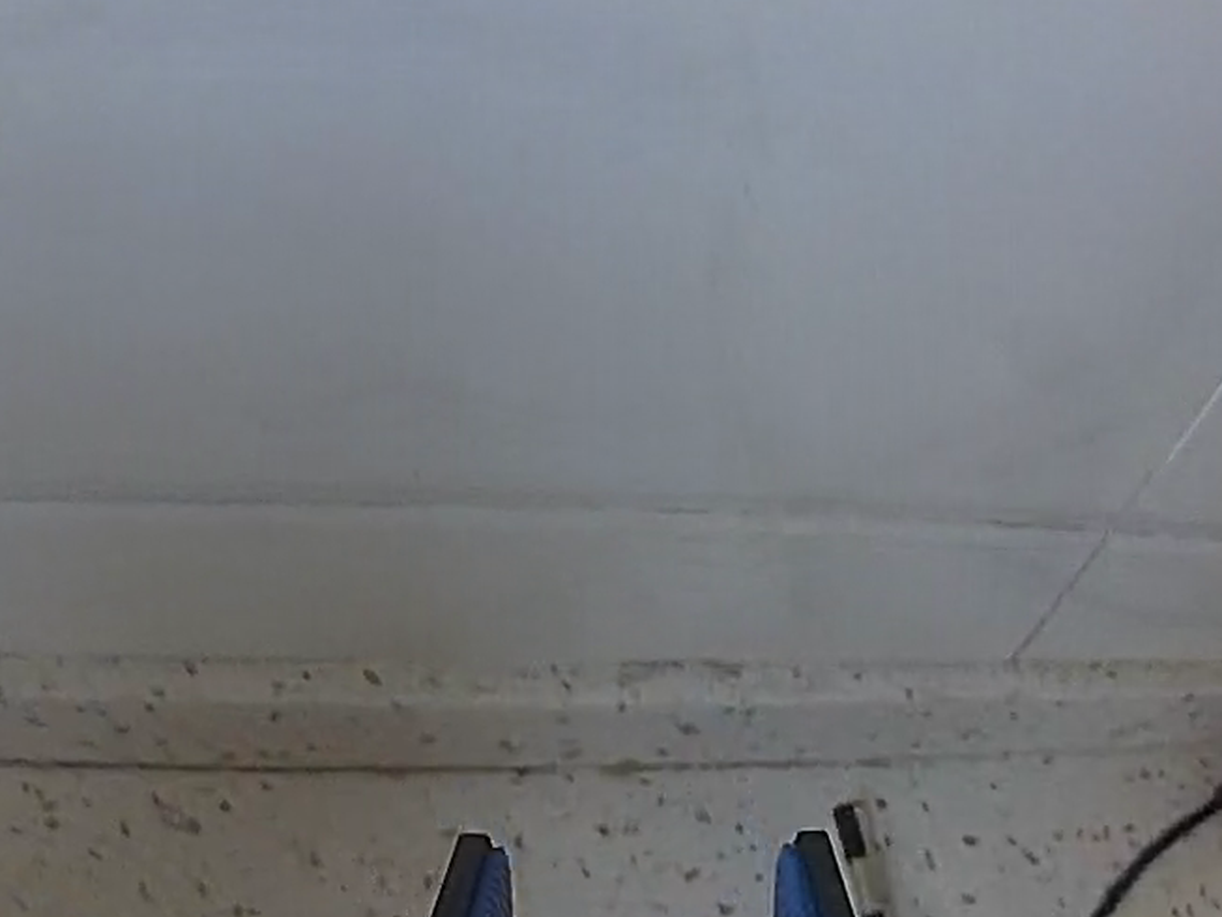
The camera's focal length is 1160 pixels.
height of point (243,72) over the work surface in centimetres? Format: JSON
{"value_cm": 25.9}
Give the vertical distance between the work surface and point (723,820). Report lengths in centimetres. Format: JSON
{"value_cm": 0.0}
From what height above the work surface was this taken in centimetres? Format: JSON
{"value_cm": 37.3}
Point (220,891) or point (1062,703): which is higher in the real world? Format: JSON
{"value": "point (1062,703)"}
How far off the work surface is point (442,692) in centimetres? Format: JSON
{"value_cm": 4.5}
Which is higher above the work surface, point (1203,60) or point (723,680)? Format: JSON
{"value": "point (1203,60)"}
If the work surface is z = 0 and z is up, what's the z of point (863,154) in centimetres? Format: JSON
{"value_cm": 25.2}
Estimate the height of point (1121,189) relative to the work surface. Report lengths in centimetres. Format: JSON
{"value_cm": 25.6}
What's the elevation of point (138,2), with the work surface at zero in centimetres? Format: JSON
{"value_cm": 27.5}
